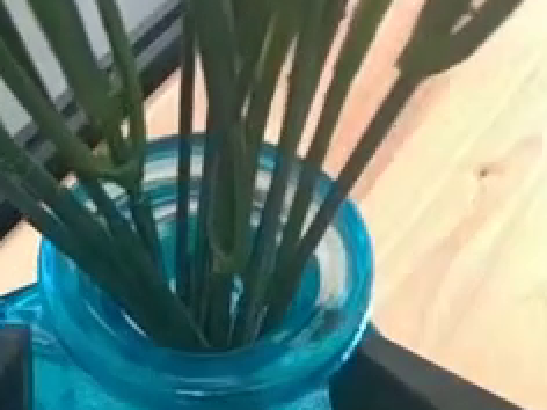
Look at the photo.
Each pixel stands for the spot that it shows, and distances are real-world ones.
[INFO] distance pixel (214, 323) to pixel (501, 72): 25.1 cm
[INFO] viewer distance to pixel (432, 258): 26.5 cm
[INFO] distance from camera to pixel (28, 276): 24.8 cm
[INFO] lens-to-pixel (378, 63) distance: 32.2 cm
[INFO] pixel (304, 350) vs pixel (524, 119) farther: Pixel (524, 119)
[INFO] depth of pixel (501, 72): 32.6 cm
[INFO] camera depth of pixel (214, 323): 10.4 cm
